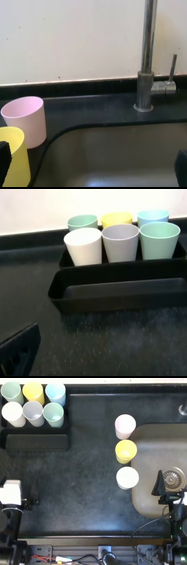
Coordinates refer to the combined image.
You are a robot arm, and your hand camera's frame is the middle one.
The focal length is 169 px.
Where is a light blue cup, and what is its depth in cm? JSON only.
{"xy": [152, 215], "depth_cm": 40.6}
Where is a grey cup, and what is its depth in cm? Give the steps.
Pixel: (121, 241)
Opposite edges: (103, 244), (137, 241)
Size in the image = √((137 - 103)² + (244 - 241)²) = 34 px
True size ≈ 6.5 cm
Distance from the camera = focal length × true size / size in the image = 169 × 6.5 / 34 = 32.3 cm
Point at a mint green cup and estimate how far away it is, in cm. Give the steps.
Pixel: (159, 238)
Opposite edges: (141, 241), (178, 239)
Size in the image = √((178 - 141)² + (241 - 239)²) = 37 px
True size ≈ 6.5 cm
Distance from the camera = focal length × true size / size in the image = 169 × 6.5 / 37 = 29.7 cm
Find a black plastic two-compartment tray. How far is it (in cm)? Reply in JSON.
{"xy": [126, 295], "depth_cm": 25.8}
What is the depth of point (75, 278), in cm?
33.4
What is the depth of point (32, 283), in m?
0.37
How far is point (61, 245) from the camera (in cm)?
48.2
